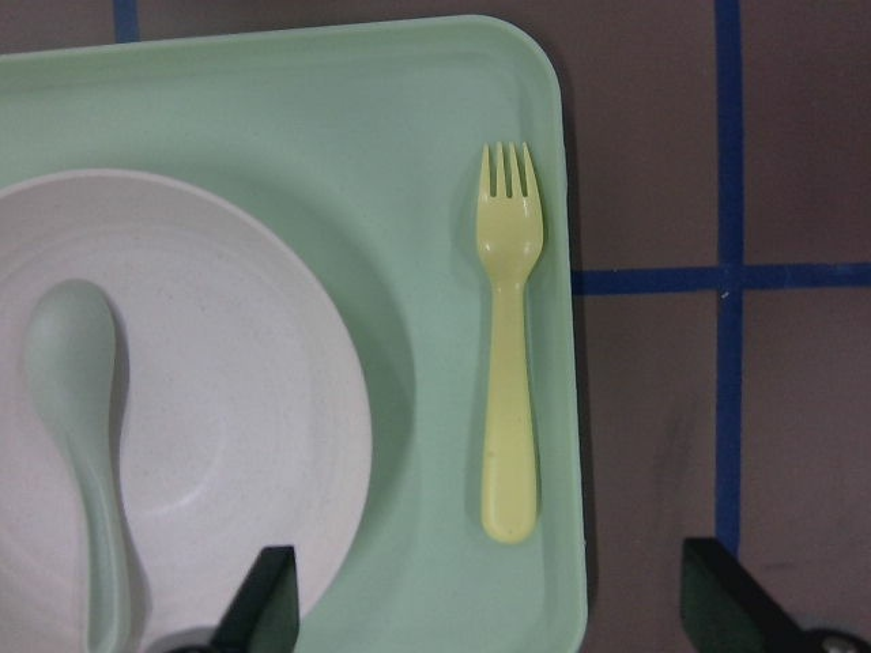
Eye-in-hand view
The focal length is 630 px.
**lateral delta fingertips to the fork @ column 509, row 218**
right by 0.6in

**How far left/right, up/down and in/out from the fingertips is the plate @ column 242, row 429?**
left by 3.6in, up by 0.3in and forward by 3.7in

**How far are the tips of the gripper jaws from the tray @ column 343, row 135?**
roughly 6.7in

